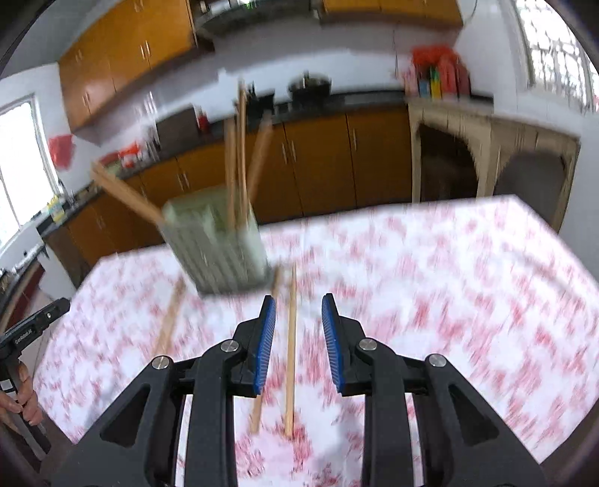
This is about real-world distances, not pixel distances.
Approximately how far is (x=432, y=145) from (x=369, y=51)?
988 millimetres

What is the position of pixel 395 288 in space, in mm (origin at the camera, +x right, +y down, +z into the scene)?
(135, 63, 303)

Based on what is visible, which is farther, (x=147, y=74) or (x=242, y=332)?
(x=147, y=74)

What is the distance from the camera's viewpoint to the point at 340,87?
1.556 meters

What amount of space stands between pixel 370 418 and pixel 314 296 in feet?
0.906

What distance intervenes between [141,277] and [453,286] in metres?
0.611

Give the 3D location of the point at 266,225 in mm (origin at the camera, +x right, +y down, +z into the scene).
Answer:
(-243, -135, 1696)

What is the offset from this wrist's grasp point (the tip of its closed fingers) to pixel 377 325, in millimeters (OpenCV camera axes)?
(96, 65, 133)

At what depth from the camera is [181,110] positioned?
1.597 m

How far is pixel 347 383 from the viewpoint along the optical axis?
0.210ft

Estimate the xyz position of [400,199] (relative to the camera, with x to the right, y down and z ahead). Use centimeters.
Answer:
(73.4, -32.2, 155.7)

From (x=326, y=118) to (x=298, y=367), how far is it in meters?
1.343

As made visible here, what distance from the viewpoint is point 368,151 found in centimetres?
135.0

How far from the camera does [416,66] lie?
1292 millimetres

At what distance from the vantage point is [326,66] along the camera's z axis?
144.9 centimetres

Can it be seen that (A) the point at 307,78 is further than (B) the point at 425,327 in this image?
Yes

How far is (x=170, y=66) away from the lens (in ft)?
4.079

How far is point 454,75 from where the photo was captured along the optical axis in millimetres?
1072

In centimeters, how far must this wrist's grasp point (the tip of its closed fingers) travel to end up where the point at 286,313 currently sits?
18.8

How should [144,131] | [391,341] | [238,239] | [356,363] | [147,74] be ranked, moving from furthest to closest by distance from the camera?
[144,131]
[147,74]
[238,239]
[391,341]
[356,363]

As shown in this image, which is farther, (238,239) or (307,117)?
(307,117)

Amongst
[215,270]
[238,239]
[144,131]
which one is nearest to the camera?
[238,239]

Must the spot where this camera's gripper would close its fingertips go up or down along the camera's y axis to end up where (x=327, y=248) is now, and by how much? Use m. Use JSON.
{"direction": "up", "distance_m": 0.028}

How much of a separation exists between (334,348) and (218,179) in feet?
5.123

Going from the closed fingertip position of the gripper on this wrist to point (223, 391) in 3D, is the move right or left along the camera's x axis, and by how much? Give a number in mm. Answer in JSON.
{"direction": "left", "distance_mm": 24}

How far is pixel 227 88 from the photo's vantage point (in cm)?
155.3

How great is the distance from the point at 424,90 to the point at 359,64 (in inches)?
22.47
